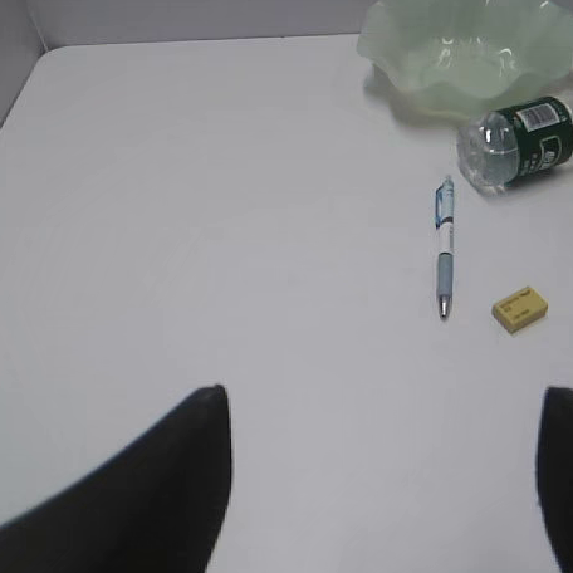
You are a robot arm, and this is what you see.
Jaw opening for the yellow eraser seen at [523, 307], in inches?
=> 0.9 inches.
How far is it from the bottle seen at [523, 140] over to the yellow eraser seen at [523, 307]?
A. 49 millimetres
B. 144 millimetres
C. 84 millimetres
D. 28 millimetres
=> B
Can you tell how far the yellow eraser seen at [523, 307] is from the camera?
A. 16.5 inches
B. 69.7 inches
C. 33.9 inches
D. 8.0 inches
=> A
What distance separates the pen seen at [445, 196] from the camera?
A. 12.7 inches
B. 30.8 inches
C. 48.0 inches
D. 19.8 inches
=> D
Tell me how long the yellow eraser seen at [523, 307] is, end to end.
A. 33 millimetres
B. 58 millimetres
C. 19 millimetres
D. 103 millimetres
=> A
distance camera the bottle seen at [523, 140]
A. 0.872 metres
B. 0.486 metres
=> B
